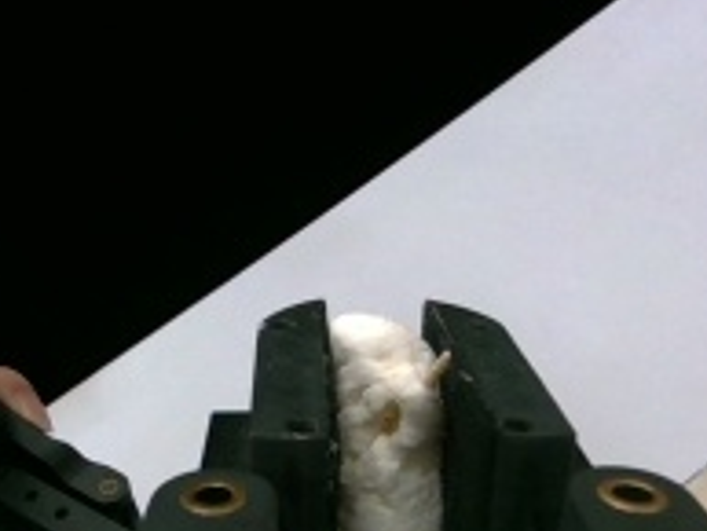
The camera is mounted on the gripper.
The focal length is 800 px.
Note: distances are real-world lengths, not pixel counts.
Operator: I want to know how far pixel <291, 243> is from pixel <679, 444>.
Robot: About 31.1 centimeters.
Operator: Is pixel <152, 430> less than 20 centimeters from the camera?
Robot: Nope.
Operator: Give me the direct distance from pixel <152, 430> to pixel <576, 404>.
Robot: About 22.6 centimeters.
